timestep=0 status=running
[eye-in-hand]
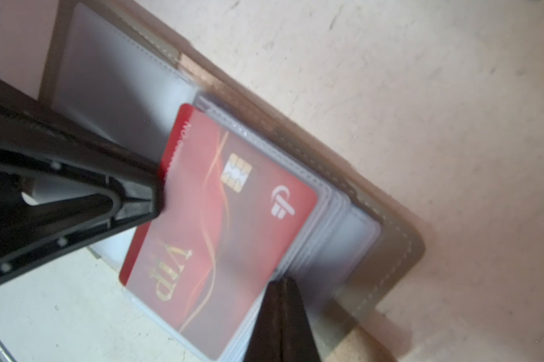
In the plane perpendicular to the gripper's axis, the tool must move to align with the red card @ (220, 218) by 21 mm left and 22 mm up.
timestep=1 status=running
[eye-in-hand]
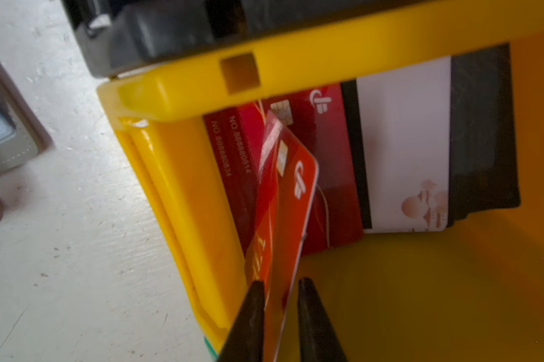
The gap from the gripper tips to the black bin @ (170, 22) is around 86 mm.
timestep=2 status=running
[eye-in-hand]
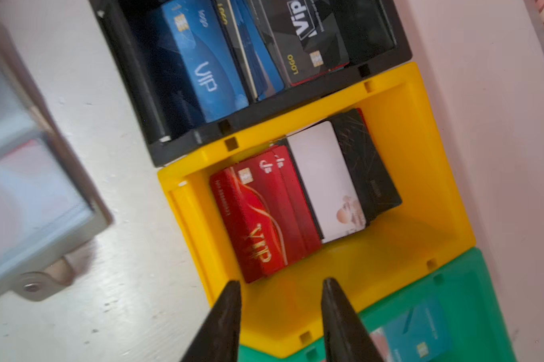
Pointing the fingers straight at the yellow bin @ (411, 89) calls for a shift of 82 mm right and 40 mm up.
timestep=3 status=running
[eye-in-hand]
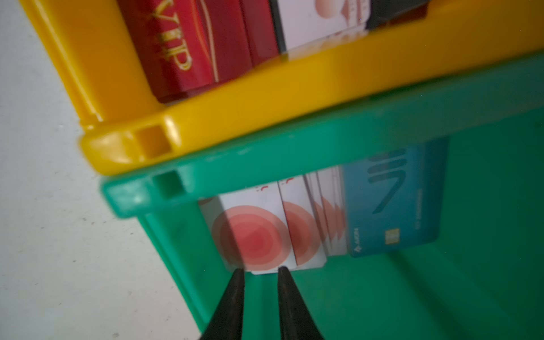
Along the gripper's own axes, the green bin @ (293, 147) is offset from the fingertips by 8 mm right, 73 mm up and 22 mm back.
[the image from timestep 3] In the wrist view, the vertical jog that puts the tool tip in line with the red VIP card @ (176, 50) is 95 mm up.
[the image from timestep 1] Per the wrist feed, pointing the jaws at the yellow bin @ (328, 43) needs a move up.
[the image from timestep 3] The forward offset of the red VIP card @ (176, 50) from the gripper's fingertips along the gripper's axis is 46 mm.
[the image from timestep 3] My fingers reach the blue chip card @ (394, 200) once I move 79 mm right, 23 mm up and 29 mm forward.
